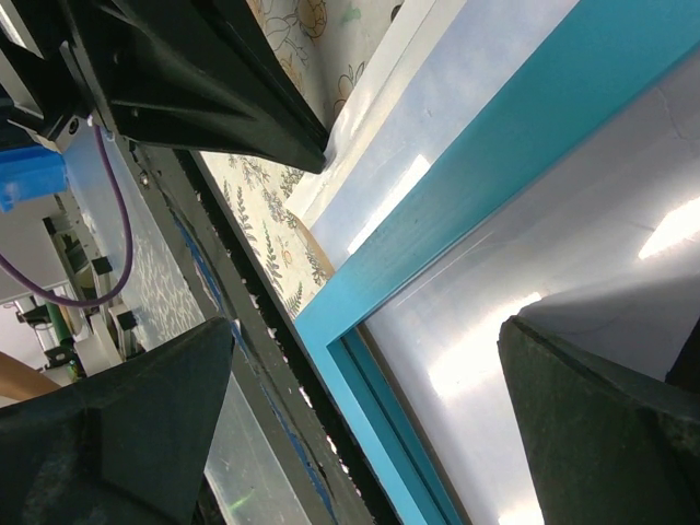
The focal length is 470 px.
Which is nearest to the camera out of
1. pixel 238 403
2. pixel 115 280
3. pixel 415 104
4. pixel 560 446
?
pixel 560 446

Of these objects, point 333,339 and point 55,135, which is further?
point 333,339

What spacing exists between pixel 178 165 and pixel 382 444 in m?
0.260

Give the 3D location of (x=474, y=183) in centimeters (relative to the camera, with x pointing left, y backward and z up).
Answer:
(-3.2, -12.0, 2.0)

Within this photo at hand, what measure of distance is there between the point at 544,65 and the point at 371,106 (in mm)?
75

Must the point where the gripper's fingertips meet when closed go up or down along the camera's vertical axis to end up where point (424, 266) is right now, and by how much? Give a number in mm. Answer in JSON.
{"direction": "up", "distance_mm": 19}

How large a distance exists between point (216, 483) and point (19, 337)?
2.414 metres

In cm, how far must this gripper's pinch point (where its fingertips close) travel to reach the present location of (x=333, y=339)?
6.0

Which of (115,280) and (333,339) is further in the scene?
(115,280)

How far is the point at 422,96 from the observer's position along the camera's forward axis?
5.69 inches

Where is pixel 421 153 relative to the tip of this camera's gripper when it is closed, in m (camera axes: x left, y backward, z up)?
(-0.018, -0.004, 0.055)

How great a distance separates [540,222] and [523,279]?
1.9 cm

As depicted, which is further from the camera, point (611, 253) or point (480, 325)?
point (480, 325)

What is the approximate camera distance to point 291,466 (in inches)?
14.75

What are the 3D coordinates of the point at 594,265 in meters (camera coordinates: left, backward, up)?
(-0.062, -0.117, -0.001)

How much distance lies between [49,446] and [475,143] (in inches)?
4.13

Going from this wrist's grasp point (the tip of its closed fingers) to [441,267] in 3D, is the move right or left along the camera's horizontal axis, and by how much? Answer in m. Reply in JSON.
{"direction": "right", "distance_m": 0.026}

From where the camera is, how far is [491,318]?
0.151 metres

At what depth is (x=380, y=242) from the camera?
0.509ft

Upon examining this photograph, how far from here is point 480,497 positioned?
7.29 inches

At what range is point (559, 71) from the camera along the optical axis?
0.318ft

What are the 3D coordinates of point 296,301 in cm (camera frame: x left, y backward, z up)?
(3.0, -27.6, -2.3)

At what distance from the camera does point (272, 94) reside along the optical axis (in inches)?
6.58

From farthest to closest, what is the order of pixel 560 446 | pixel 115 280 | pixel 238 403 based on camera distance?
1. pixel 115 280
2. pixel 238 403
3. pixel 560 446

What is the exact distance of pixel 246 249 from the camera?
1.071 feet

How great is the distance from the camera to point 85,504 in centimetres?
7.5

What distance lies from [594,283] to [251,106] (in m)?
0.120
